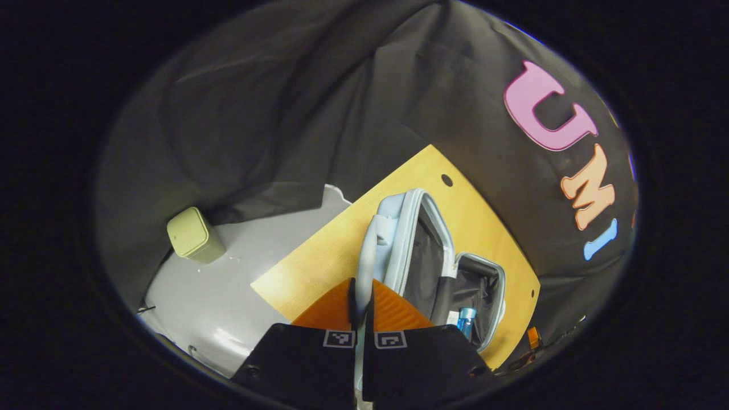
In camera coordinates, the light-blue suitcase near (x=398, y=250) has a depth of seventeen centimetres.
The camera is separated from the blue skin care bottle near (x=465, y=318) by thirty-two centimetres.
The depth of the wooden table near (x=319, y=256) is twenty-nine centimetres.
Of the grey floor near (x=239, y=285) and the spot at pixel (x=379, y=195), the one sitting further away is the grey floor near (x=239, y=285).
Looking through the camera, the spot at pixel (x=287, y=237) is about ninety-five centimetres away.
Between the spot at pixel (x=452, y=319) and the spot at pixel (x=290, y=319), the one closer to the camera is the spot at pixel (x=290, y=319).
